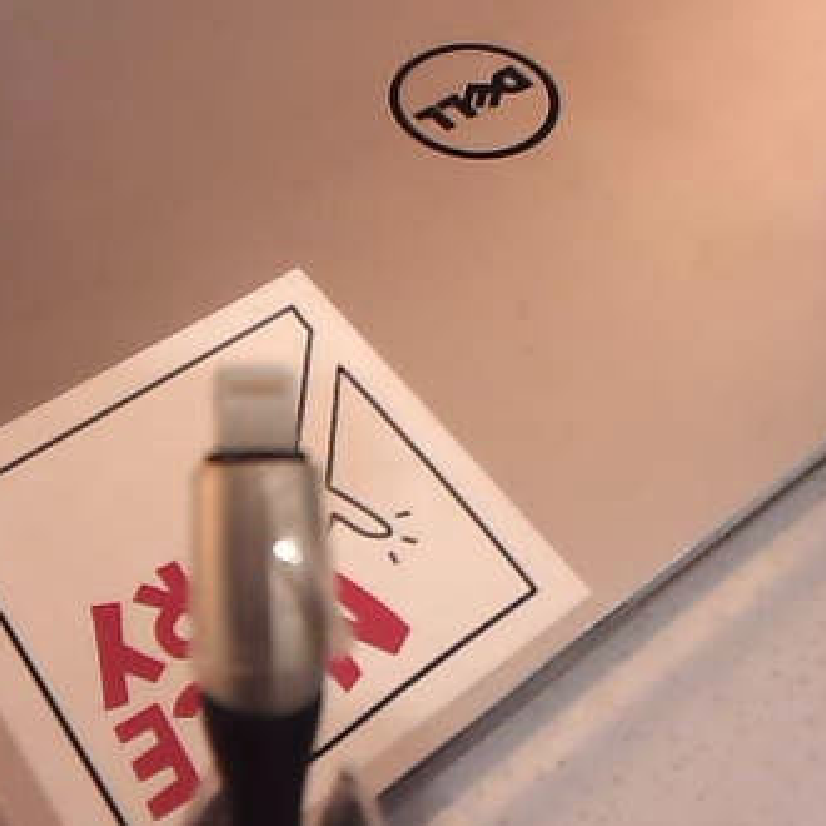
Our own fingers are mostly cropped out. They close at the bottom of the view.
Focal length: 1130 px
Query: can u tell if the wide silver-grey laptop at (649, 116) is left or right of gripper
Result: right
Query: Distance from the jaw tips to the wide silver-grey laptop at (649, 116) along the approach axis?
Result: 20 cm
